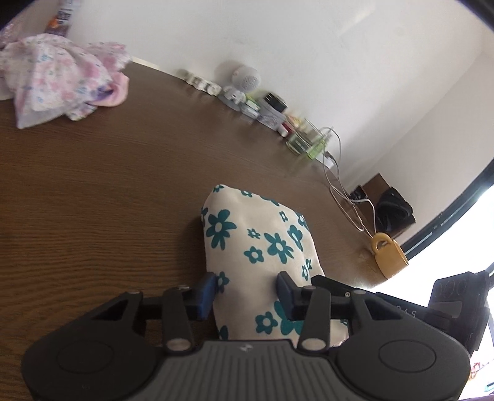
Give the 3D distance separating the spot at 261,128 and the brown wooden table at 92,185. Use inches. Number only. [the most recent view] 22.8
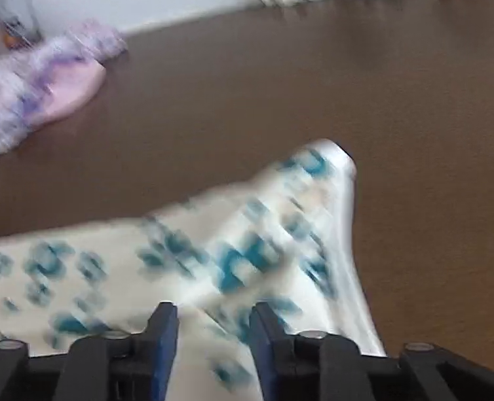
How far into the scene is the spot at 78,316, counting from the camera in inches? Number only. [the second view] 8.8
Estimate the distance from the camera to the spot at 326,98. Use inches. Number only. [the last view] 14.9
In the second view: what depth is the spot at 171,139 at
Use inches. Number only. 14.8
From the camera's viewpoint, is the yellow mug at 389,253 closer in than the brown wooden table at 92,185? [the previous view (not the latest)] Nope
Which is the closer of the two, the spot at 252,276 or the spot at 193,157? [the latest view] spot at 252,276
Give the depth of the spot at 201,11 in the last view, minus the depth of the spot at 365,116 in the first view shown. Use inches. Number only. -10.5
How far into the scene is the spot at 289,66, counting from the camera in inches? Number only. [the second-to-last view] 24.3
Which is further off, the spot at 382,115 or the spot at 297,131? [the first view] spot at 382,115
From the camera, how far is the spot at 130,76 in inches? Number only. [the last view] 21.3
